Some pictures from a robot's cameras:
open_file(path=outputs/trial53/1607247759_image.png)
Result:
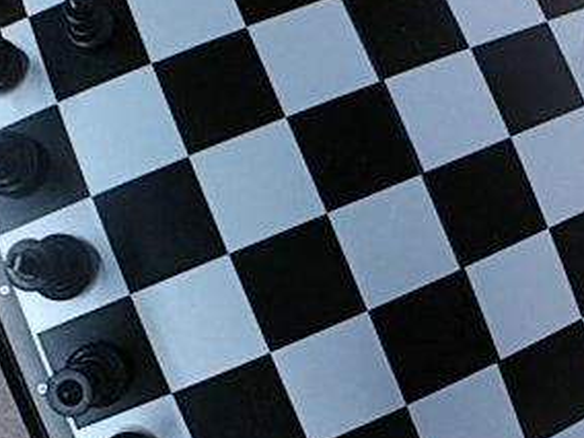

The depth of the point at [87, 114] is 205 millimetres.
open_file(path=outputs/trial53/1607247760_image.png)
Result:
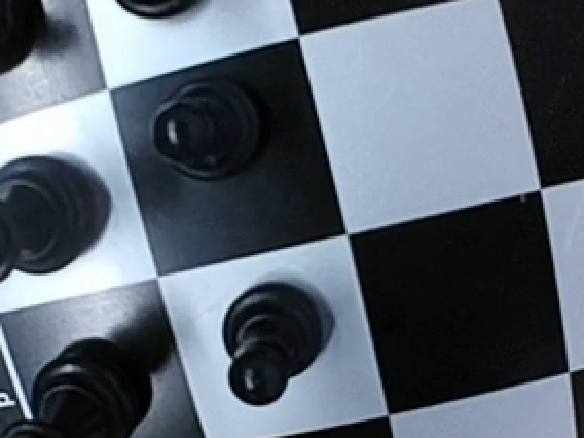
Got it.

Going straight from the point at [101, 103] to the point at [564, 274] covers 79 millimetres.
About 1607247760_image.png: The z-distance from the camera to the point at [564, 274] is 107 millimetres.
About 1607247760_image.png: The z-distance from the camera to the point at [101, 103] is 108 millimetres.
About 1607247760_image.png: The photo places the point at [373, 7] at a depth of 103 millimetres.
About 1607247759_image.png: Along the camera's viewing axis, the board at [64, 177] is 202 millimetres out.
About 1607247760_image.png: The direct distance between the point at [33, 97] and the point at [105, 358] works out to 45 millimetres.
